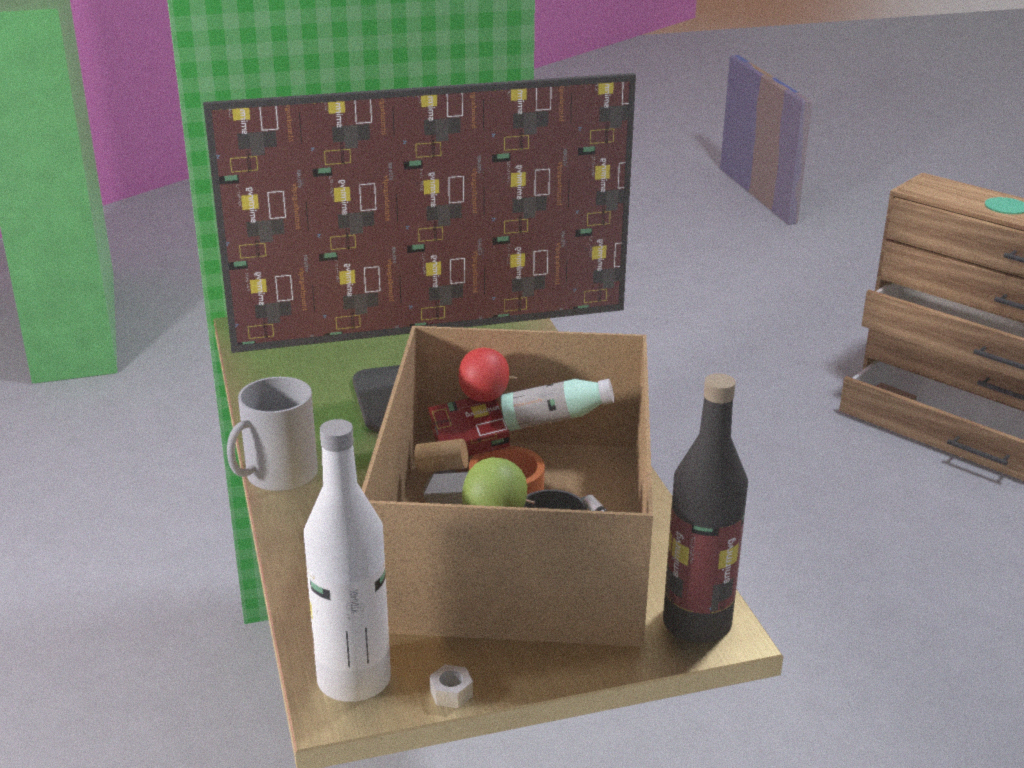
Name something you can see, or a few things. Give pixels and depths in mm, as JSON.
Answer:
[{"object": "bottle", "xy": [554, 402], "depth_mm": 1605}]

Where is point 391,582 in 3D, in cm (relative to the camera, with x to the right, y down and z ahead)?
(-12.7, 21.0, 137.4)

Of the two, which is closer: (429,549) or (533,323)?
(429,549)

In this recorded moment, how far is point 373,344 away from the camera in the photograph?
1994 millimetres

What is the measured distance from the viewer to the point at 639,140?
4.73m

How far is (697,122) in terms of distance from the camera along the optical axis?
491.8 cm

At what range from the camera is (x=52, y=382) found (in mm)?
3149

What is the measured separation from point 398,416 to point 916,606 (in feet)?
4.26

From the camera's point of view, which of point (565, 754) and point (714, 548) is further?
point (565, 754)

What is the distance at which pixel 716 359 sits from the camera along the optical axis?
3269mm

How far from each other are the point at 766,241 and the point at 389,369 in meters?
2.27

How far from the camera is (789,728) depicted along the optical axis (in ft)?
7.05

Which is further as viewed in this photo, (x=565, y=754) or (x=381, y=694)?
(x=565, y=754)

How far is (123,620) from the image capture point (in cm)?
237.9

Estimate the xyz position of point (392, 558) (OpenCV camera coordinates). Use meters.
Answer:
(-0.125, 0.182, 1.358)

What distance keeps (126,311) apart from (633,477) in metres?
2.20

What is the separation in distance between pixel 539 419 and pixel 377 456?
0.27 meters

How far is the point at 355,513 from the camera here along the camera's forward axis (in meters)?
1.23
